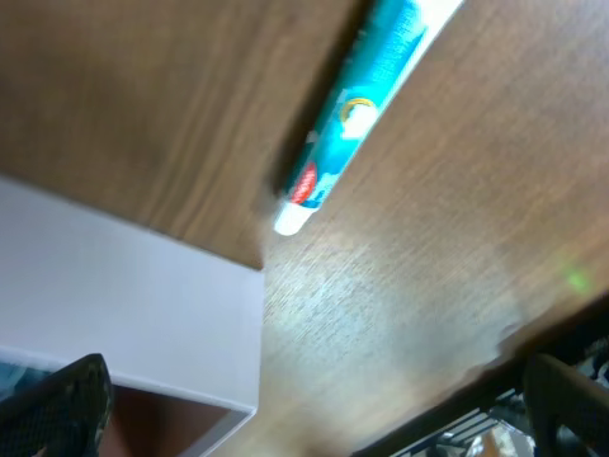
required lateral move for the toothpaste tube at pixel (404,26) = right
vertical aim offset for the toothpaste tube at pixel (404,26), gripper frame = up 76 mm
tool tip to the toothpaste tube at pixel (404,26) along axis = 107 mm
